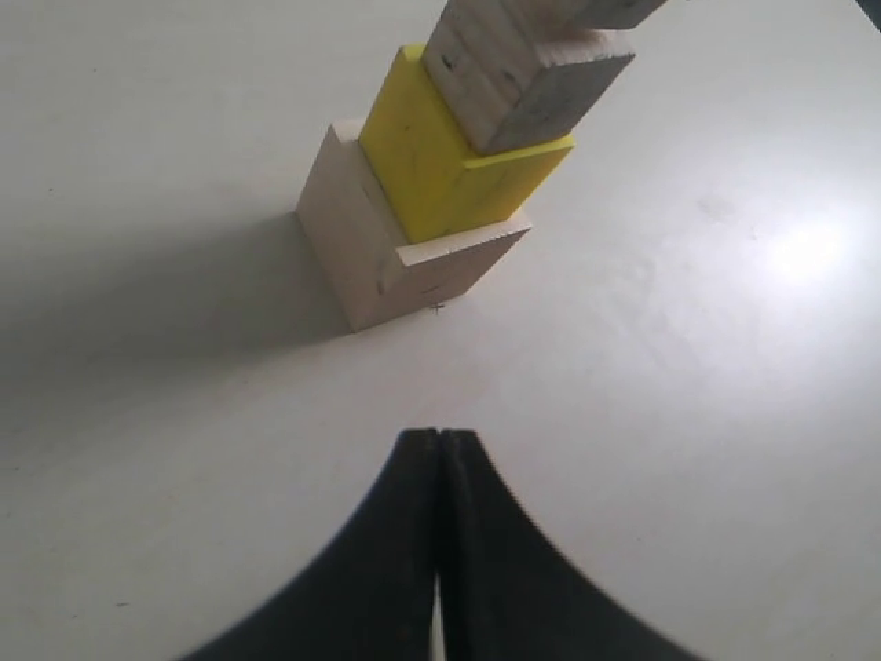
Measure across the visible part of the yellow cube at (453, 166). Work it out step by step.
True size ≈ 8.0 cm
Edges: (371, 116), (519, 206)
Size in pixels = √((519 - 371)² + (206 - 116)²) = 173 px
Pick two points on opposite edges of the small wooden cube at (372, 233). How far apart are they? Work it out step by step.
True size ≈ 10.5 cm
Edges: (301, 194), (468, 287)
Size in pixels = √((468 - 301)² + (287 - 194)²) = 191 px
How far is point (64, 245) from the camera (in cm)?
32.7
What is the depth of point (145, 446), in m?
0.305
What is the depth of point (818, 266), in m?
0.556
